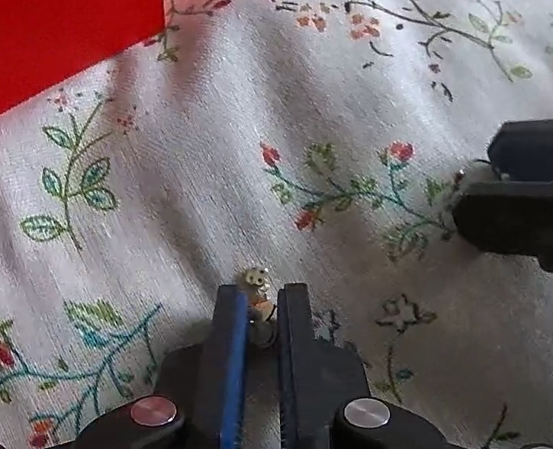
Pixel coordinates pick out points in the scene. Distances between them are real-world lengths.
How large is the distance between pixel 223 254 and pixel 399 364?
0.046m

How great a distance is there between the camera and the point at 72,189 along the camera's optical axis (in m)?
0.127

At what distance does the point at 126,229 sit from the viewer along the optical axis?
0.125 m

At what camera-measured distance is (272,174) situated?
5.25 inches

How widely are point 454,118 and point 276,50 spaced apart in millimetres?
53

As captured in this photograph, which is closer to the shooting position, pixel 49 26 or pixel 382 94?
pixel 49 26

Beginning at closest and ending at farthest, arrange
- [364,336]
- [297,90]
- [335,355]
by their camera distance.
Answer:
[335,355]
[364,336]
[297,90]

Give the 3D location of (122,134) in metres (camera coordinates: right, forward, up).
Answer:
(-0.039, 0.134, 0.022)

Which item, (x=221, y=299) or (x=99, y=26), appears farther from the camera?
(x=99, y=26)

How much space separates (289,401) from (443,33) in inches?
4.84

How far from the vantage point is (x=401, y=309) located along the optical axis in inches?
4.78

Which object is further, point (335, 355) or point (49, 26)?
point (49, 26)

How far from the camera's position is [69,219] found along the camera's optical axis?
0.406 ft

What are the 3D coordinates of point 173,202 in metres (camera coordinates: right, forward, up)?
(-0.024, 0.129, 0.005)

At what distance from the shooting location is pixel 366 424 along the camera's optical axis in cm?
7.8

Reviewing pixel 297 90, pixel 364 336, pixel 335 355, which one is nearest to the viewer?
pixel 335 355

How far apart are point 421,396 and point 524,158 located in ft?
0.208

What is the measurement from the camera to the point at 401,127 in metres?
0.141

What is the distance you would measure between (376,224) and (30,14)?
97 millimetres

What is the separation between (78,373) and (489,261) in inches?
3.81

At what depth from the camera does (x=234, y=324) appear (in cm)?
10.3

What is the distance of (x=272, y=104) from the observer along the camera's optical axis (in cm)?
14.1

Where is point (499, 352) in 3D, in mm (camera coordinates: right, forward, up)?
(50, 116, -30)
